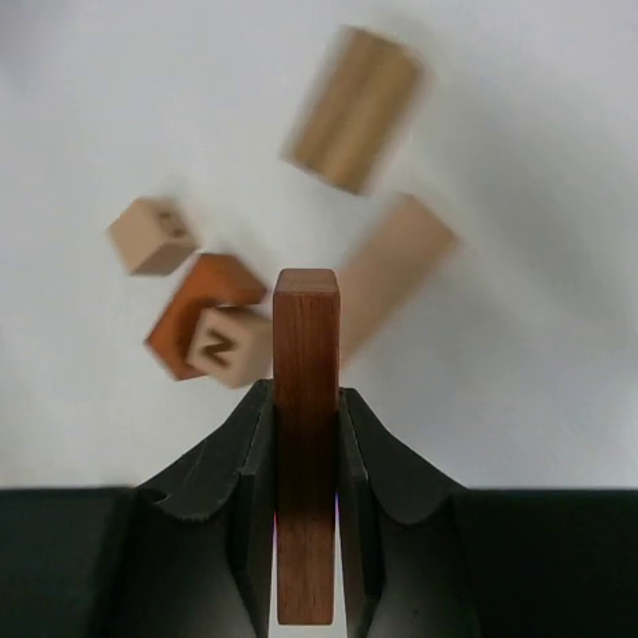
the depth move for the small tan cube located at (x=152, y=235) to reach the reddish-brown bar, relative to the camera, is closer
Judged by distance to the camera, the letter cube located at (x=226, y=345) versus the reddish-brown bar is farther.
In the frame, the reddish block located at (x=193, y=304) relative to the reddish-brown bar is on the left.
Relative to the reddish-brown bar, the reddish block located at (x=193, y=304) in camera depth is farther.
The small tan cube located at (x=152, y=235) is the target; the vertical direction the letter cube located at (x=226, y=345) needs to travel in the image is up.
The side of the image the reddish-brown bar must move toward to reach the small tan cube located at (x=152, y=235) is the left.
